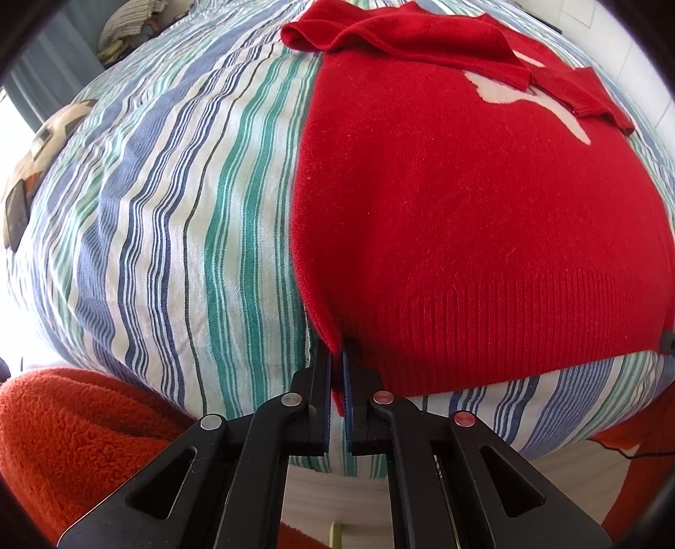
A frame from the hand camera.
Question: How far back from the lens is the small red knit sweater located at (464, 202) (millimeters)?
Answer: about 104 mm

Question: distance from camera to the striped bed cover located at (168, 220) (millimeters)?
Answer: about 124 mm

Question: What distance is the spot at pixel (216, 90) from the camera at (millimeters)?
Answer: about 168 mm

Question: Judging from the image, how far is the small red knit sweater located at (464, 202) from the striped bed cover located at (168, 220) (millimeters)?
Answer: about 154 mm

